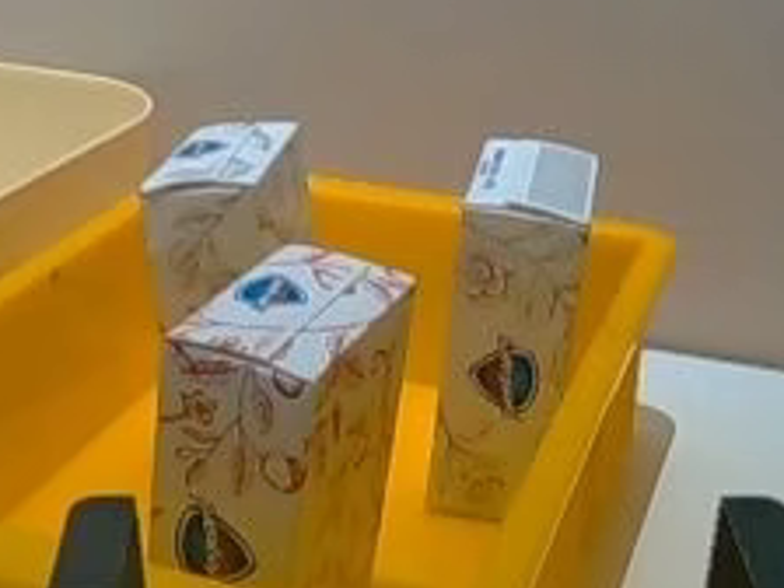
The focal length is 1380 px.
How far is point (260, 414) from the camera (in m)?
0.284
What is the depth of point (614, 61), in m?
0.502
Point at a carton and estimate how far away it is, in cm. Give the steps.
Pixel: (530, 197)
Edge pixels: (489, 515), (537, 140)
Size in pixels = √((537 − 489)² + (515 − 140)²) = 378 px
Real size ≈ 11.1 cm
Distance from the camera = focal length × real size / size in pixels = 1380 × 11.1 / 378 = 40.5 cm
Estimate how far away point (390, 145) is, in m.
0.547
